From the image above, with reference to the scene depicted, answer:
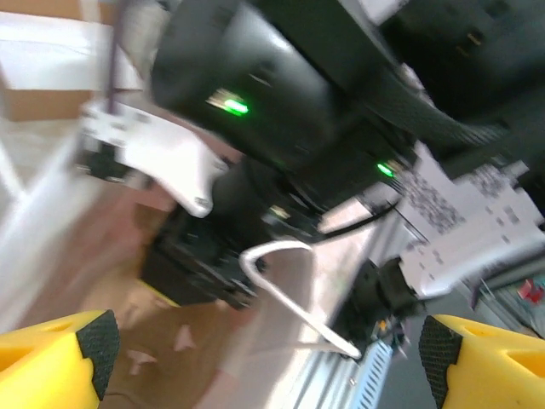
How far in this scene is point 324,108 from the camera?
11.6 cm

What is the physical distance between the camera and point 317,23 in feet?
0.312

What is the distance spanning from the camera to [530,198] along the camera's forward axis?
1.083 feet

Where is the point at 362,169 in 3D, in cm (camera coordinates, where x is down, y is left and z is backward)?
(-1.7, -4.4, -15.3)

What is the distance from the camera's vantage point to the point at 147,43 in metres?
0.680

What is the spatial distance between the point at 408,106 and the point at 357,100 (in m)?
0.017

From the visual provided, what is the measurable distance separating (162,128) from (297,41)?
12.1cm

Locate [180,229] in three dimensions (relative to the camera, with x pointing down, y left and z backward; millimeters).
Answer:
(12, 46, -181)

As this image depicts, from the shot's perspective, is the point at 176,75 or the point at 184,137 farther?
the point at 184,137

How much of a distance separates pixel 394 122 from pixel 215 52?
6.6 centimetres

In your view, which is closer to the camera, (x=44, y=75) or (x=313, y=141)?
(x=313, y=141)

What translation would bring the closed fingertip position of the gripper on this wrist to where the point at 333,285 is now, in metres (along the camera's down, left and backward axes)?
(0.102, -0.115, -0.490)

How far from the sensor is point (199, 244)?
0.184m

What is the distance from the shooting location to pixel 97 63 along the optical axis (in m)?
0.549

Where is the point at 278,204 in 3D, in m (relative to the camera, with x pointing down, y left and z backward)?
(-0.001, -0.006, -0.174)

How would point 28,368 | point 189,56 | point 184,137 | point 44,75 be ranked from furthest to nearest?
point 44,75
point 184,137
point 189,56
point 28,368

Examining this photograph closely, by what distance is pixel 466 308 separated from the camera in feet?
2.452

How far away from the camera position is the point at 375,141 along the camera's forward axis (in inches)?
5.59

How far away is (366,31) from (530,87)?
2.41 inches

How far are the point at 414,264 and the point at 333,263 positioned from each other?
0.569ft

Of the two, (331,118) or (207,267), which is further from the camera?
(207,267)

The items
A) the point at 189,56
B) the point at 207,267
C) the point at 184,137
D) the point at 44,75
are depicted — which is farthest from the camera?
the point at 44,75

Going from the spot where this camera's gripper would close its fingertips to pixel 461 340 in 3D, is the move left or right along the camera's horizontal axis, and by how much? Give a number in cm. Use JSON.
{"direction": "right", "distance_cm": 4.4}

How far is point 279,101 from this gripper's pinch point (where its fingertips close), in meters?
0.069

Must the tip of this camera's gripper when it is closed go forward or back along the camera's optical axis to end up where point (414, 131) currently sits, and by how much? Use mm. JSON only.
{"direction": "forward", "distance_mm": 26}

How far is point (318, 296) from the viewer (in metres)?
0.554
